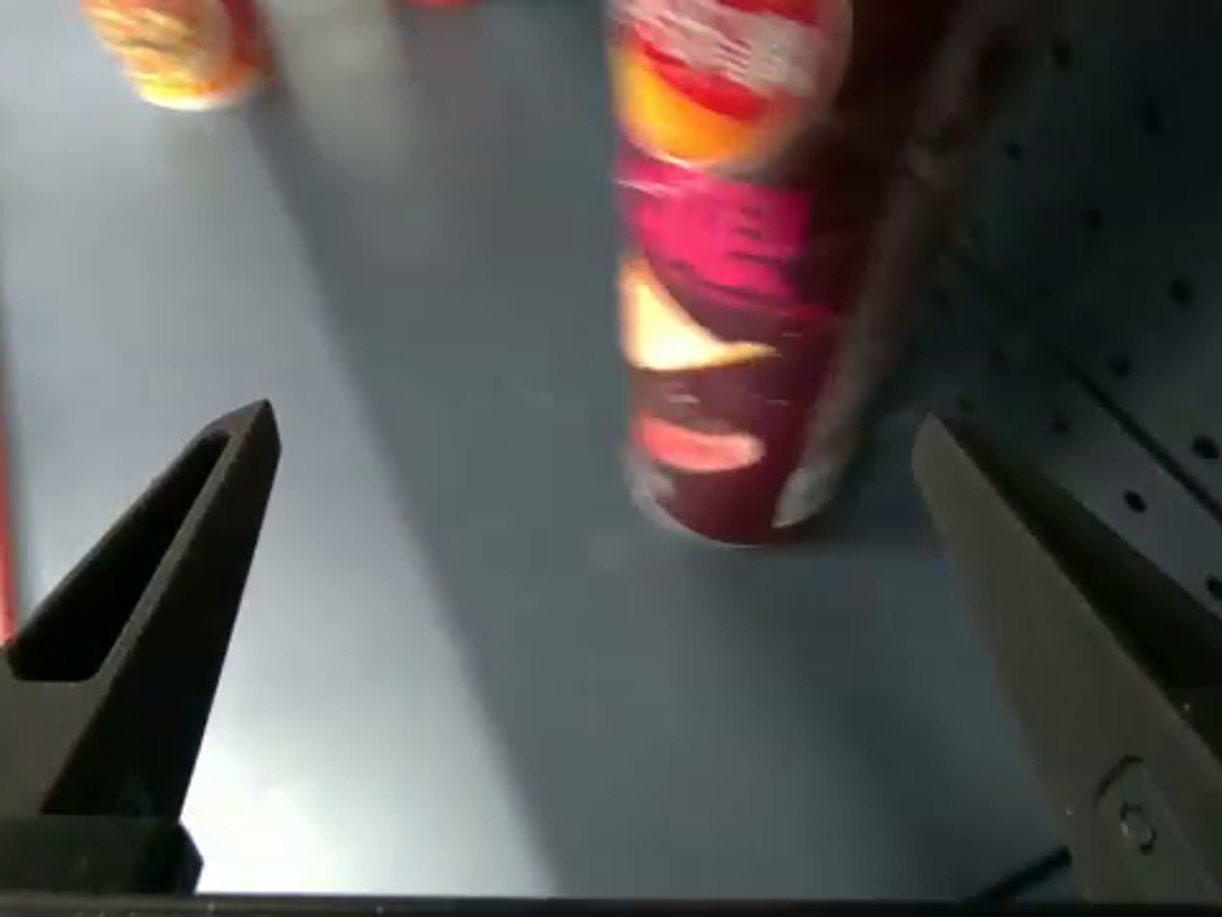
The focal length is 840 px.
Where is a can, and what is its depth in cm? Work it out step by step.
Pixel: (187, 47)
Edges: (115, 54), (268, 54)
Size in pixels = 268 − 115 = 153 px
Real size ≈ 6.3 cm
Distance = focal length × real size / size in pixels = 840 × 6.3 / 153 = 34.6 cm
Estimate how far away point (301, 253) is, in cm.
35.3
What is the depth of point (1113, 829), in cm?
8.2
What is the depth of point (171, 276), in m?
0.35
